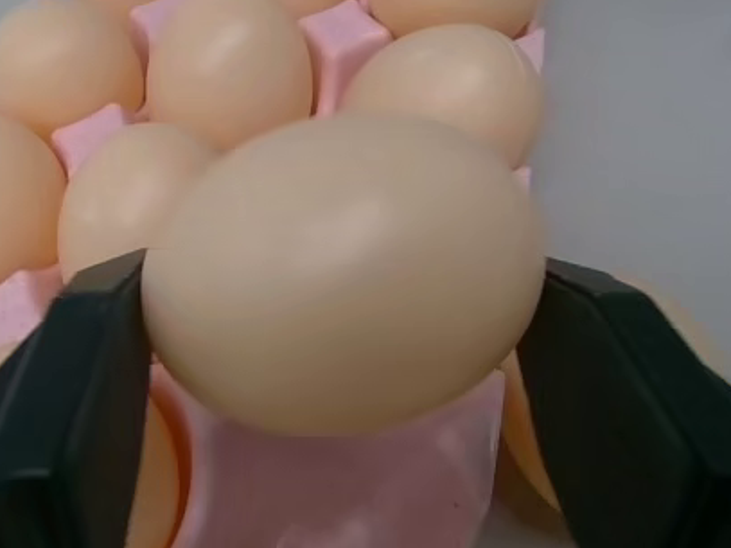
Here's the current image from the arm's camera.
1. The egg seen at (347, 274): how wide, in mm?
A grasp on the egg seen at (347, 274) requires a jaw opening of about 48mm.
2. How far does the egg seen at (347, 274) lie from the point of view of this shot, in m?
In this image, the depth of the egg seen at (347, 274) is roughly 0.075m.
